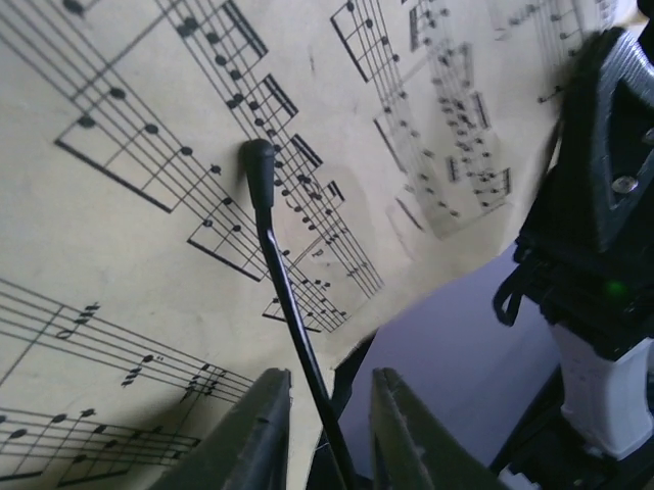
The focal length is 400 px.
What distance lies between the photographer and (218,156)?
0.069m

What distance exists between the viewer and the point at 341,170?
91 millimetres

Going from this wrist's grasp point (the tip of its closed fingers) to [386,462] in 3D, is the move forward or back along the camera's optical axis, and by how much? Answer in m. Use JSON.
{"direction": "back", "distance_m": 0.022}

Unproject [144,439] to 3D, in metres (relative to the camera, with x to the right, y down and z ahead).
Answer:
(-0.037, 0.039, 0.081)

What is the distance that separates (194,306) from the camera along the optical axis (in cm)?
7.8

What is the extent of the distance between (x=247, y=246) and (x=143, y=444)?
0.150 ft

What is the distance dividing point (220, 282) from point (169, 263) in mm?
13

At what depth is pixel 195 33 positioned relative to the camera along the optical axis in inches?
2.26

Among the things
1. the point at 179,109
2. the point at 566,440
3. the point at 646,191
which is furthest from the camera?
the point at 566,440

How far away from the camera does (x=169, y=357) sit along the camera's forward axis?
0.079m

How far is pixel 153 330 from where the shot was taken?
0.074 m

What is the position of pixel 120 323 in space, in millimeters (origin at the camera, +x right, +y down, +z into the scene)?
(-35, 13, 68)

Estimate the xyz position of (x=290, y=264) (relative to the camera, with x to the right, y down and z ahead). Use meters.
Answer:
(-0.008, 0.004, 0.095)

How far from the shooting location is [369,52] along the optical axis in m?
0.081

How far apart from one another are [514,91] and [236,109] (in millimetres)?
81

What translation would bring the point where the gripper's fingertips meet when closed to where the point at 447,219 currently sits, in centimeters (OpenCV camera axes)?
(3.8, -4.3, 3.3)

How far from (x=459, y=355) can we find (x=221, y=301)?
2.189 ft

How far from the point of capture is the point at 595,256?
0.498ft

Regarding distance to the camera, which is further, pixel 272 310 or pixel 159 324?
pixel 272 310

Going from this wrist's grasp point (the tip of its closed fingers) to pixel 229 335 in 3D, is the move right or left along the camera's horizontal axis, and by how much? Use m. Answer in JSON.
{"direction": "left", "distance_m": 0.022}

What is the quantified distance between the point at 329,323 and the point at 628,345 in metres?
0.253

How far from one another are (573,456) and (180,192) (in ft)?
1.604

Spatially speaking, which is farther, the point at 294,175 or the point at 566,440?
the point at 566,440

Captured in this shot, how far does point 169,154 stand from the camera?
6.3 cm

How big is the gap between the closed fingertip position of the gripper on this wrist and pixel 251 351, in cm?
2.1

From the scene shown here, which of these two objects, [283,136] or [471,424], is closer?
[283,136]

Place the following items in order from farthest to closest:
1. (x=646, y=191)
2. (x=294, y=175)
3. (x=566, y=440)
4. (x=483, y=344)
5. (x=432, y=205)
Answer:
(x=483, y=344) → (x=566, y=440) → (x=646, y=191) → (x=432, y=205) → (x=294, y=175)
